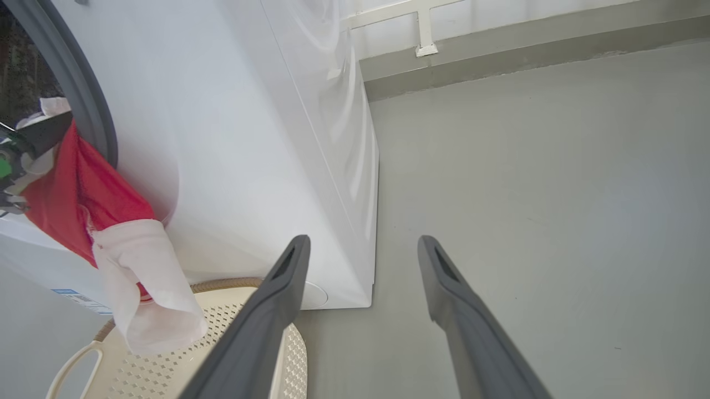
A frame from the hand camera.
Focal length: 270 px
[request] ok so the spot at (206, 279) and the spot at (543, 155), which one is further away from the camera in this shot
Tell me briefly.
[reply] That's the spot at (543, 155).
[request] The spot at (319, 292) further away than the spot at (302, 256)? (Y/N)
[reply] Y
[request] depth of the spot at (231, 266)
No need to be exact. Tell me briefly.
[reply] Roughly 36 cm.
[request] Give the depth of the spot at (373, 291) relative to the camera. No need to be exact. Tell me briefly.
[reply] Estimated at 47 cm.
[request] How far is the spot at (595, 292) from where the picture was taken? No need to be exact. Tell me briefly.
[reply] Around 38 cm.
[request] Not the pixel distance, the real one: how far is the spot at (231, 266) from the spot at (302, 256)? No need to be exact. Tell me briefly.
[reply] It's about 30 cm.
